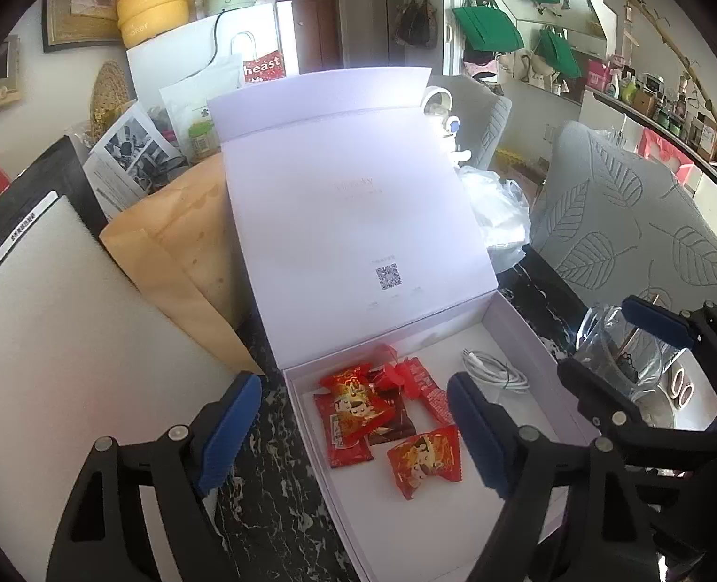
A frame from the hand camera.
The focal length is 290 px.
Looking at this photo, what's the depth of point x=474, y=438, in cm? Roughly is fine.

8 cm

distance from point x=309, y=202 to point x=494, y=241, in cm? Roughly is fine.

19 cm

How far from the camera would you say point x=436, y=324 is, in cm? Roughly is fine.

27 cm

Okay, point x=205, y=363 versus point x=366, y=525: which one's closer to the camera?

Point x=366, y=525

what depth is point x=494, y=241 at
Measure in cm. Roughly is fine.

28 cm

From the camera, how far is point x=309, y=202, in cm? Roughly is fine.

24 cm

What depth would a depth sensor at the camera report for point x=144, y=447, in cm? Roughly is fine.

6 cm

